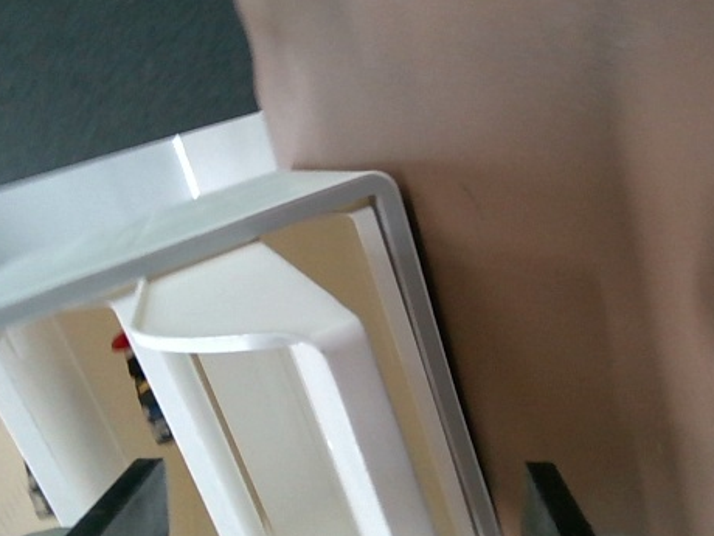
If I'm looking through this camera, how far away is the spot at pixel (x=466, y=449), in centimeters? About 36.8 centimeters.
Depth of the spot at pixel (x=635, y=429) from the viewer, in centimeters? It's 19.6 centimeters away.
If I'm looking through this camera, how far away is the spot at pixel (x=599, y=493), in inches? About 9.3 inches.
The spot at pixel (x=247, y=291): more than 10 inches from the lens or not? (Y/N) N
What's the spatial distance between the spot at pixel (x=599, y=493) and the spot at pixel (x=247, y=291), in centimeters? Around 16.1 centimeters, point to point.
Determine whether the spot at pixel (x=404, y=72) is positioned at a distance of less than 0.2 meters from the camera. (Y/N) N
